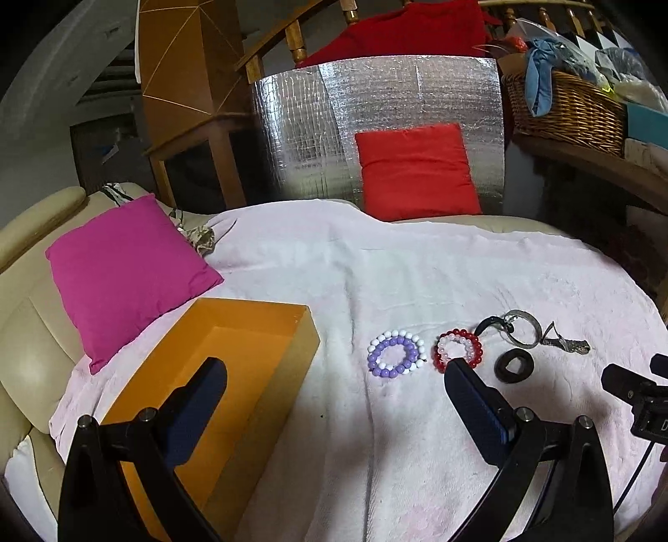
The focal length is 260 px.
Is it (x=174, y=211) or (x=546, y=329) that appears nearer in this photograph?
(x=546, y=329)

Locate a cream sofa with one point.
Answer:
[25, 334]

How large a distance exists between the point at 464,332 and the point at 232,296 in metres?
0.41

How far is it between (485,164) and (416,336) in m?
0.92

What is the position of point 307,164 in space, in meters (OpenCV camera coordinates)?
(-0.110, -0.512, 0.993)

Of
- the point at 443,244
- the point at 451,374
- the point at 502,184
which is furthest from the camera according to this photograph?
the point at 502,184

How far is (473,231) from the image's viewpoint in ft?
1.78

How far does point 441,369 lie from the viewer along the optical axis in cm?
25.7

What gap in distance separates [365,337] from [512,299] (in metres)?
0.23

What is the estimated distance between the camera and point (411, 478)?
0.17 m

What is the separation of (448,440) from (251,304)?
0.928 ft

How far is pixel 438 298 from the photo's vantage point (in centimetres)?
36.4

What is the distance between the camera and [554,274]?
1.136ft

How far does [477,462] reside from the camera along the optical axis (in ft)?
0.53

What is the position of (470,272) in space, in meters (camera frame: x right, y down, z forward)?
(0.238, -0.025, 0.404)

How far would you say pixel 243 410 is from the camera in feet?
0.85

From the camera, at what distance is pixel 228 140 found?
31.52 inches

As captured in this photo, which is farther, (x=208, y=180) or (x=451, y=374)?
(x=208, y=180)
